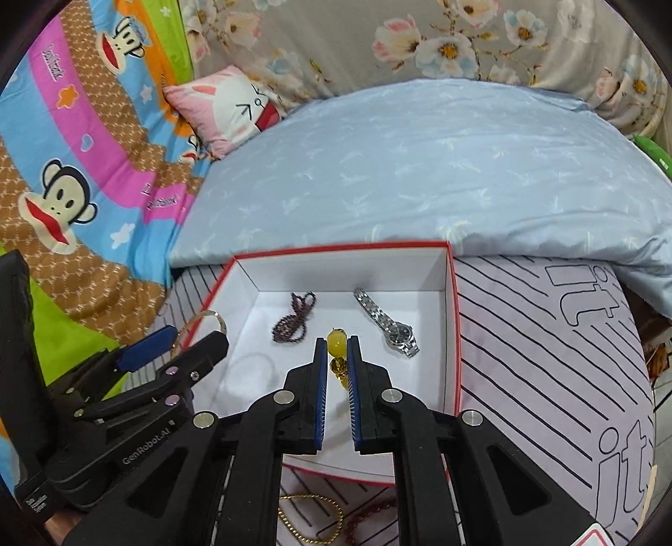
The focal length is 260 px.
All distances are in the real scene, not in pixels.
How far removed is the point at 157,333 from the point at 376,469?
197 mm

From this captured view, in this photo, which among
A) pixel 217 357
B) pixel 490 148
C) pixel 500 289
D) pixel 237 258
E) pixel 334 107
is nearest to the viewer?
pixel 217 357

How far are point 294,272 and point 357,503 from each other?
230mm

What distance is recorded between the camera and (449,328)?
0.198 metres

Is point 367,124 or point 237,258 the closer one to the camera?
point 237,258

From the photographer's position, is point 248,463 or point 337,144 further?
point 337,144

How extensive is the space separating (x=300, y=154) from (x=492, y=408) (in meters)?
0.544

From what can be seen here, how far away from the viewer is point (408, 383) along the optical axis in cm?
19.9

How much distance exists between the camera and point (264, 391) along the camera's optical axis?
0.228 m

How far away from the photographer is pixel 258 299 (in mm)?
313

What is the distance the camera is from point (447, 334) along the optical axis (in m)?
0.205

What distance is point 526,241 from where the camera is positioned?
0.724ft

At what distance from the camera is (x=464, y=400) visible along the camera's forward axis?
0.173 meters

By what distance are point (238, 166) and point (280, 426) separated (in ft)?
2.149

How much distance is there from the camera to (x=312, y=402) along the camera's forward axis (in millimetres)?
75

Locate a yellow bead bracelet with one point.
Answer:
(337, 341)

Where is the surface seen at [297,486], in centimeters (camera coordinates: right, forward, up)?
(-3.2, 16.2, -16.5)

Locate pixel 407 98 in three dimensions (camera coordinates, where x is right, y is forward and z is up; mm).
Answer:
(217, 635, 570)
